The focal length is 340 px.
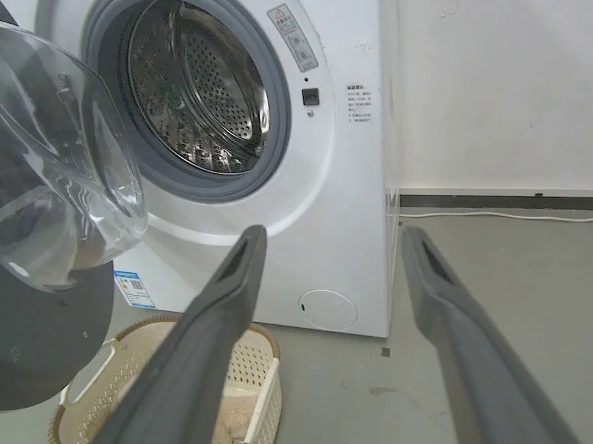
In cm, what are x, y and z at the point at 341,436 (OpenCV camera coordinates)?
(7.2, 34.5, 54.5)

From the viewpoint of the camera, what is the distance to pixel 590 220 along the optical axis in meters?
0.865

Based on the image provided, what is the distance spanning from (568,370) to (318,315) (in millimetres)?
453

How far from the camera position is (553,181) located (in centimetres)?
89.5

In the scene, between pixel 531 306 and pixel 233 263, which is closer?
pixel 233 263

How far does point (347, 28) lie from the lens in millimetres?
378

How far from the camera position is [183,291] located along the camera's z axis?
0.743 metres

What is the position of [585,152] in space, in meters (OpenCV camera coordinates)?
(0.765, -0.184, 0.829)

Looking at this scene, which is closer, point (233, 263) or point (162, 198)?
point (233, 263)

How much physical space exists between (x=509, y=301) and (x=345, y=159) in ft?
1.727

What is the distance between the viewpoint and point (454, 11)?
762 millimetres

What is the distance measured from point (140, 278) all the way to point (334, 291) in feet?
1.414

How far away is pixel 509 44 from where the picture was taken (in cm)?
76.0

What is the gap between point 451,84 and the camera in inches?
33.45

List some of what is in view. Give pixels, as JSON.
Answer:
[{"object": "clear glass bowl", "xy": [26, 150]}]

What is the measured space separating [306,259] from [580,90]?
31.39 inches

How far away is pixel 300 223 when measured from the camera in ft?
1.807

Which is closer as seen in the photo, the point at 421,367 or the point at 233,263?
the point at 233,263
